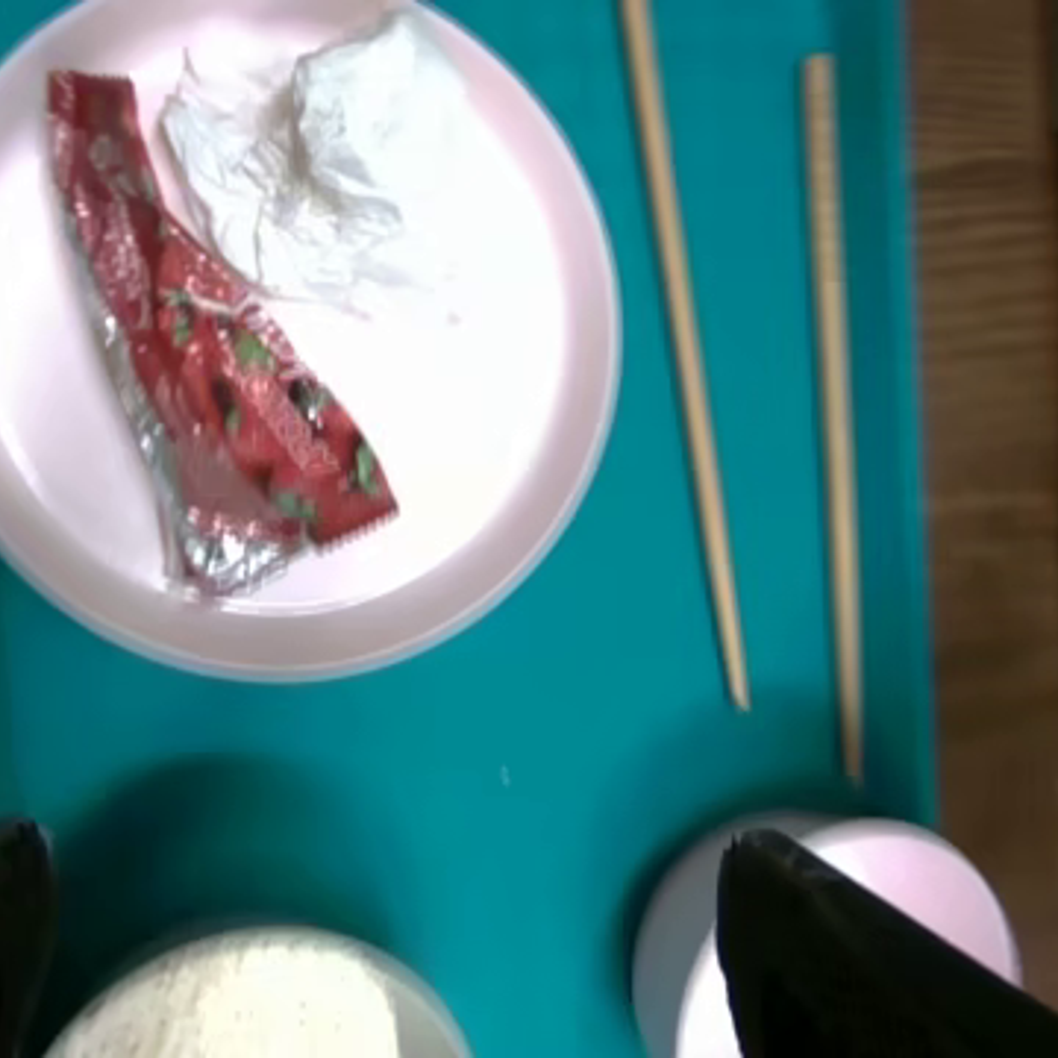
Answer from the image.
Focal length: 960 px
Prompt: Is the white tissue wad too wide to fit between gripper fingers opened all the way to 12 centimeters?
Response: No.

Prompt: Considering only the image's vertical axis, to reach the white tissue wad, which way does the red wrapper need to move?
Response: up

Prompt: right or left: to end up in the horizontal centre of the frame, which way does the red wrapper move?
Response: right

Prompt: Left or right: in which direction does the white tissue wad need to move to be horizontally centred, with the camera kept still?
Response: right

